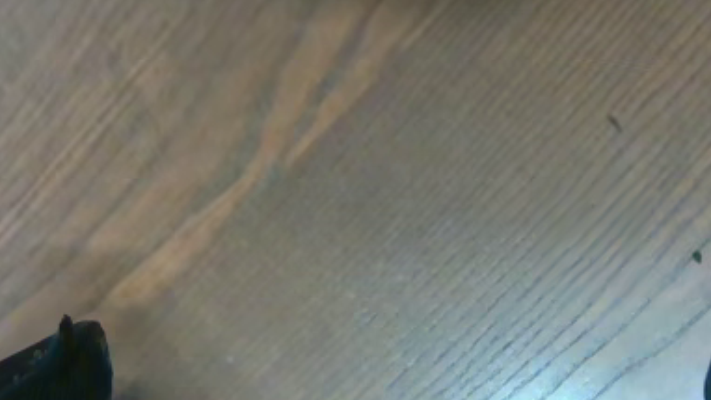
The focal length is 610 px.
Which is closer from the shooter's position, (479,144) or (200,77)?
(479,144)

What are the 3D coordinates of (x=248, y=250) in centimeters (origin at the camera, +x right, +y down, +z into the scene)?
(-4.9, 2.3, 28.7)

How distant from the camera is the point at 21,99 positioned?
0.314 m

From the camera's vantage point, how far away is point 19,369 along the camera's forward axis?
8.1cm

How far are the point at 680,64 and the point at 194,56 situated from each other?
0.213m

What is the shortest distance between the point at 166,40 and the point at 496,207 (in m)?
0.172

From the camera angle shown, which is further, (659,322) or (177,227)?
(177,227)

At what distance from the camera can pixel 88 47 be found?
0.985 ft

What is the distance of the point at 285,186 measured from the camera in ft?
0.915

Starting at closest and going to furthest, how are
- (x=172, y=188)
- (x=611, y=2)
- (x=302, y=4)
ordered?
(x=611, y=2), (x=302, y=4), (x=172, y=188)

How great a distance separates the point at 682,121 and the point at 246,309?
8.16 inches

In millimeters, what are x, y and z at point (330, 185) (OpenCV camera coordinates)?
(-11, -7, 273)

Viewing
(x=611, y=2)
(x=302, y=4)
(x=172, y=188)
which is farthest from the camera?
(x=172, y=188)

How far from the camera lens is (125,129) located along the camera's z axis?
299 millimetres

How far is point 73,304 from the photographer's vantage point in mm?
317

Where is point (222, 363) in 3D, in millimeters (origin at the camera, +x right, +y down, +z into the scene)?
(-62, 76, 297)

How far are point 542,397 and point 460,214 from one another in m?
0.085

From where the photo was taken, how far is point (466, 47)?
0.250m

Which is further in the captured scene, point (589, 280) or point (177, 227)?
point (177, 227)

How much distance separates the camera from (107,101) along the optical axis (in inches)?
11.82

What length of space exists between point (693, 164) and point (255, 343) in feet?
0.678

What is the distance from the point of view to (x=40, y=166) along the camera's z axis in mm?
315
